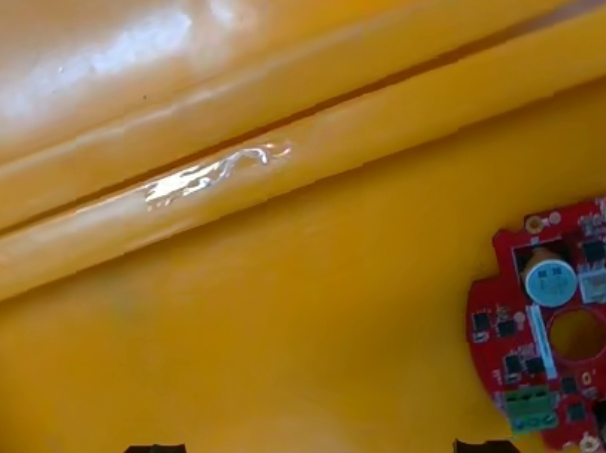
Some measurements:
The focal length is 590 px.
Input: Assuming grippers parked at each side edge of the image and the closer one picks things up, will the left gripper pick up the green connector?
Output: no
Input: Would the test x > width / 2 evaluate to true for the green connector?
Output: yes
